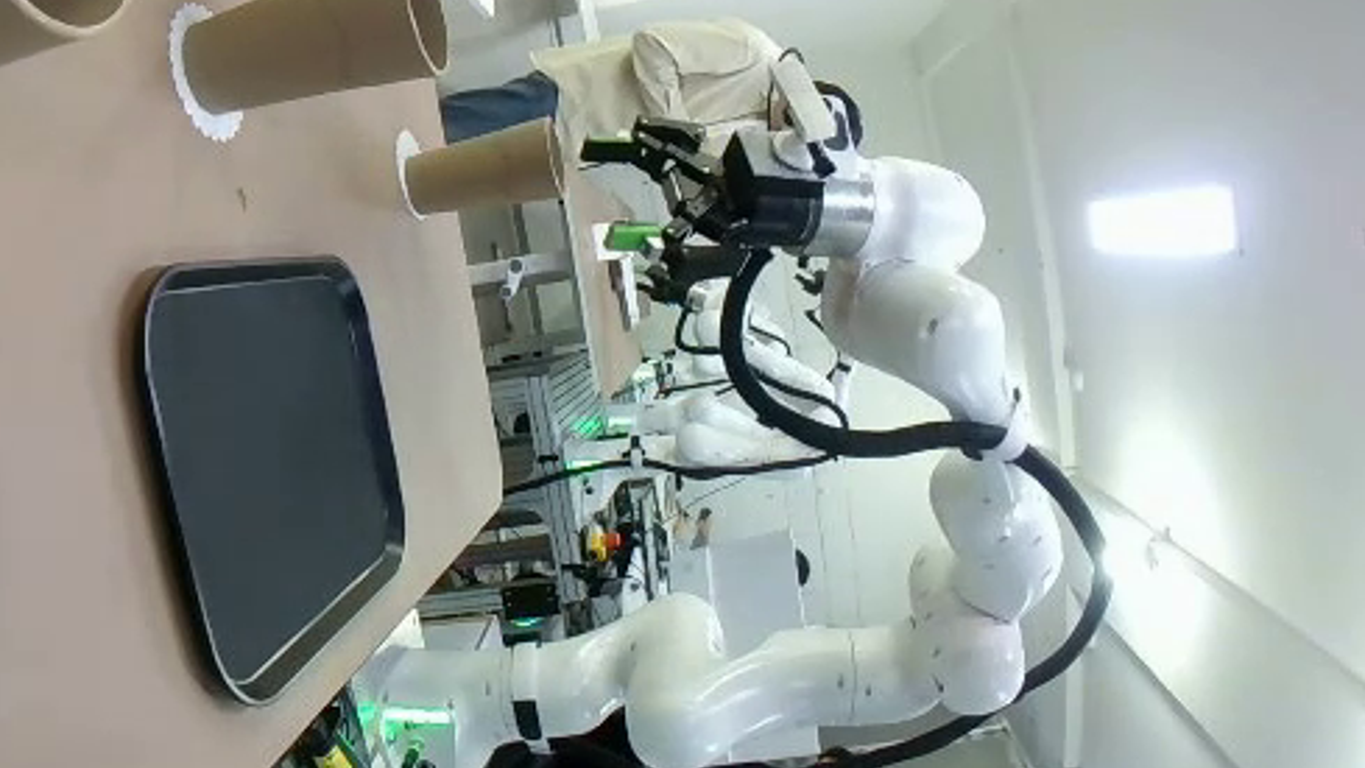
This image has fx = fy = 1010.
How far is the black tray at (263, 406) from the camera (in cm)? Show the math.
Real span ≈ 26.1 cm
Opposite edges: (238, 264), (311, 654)
Apparent span = √((311 − 238)² + (654 − 264)²) = 397 px
Depth = focal length × real span ÷ apparent span = 1010 × 26.1 ÷ 397 = 66.4 cm
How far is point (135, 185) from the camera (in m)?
0.523
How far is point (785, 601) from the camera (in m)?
2.595
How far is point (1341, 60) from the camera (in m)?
1.752
